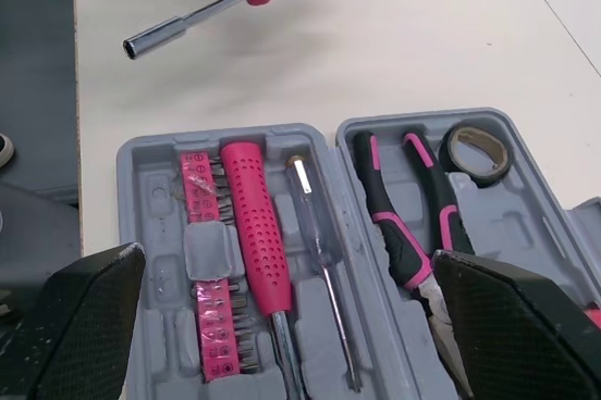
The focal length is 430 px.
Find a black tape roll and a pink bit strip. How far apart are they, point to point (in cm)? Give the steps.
Black tape roll: at (468, 135), depth: about 27.3 cm
Pink bit strip: at (213, 308), depth: about 20.6 cm
Difference across the image: about 18.7 cm
Depth difference = 27.3 - 20.6 = 6.7 cm
Total distance = sqrt(difference across the image^2 + depth difference^2) = sqrt(18.7^2 + 6.7^2) = 19.9 cm
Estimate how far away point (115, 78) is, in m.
0.30
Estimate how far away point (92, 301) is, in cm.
7.2
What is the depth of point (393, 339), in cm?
20.6
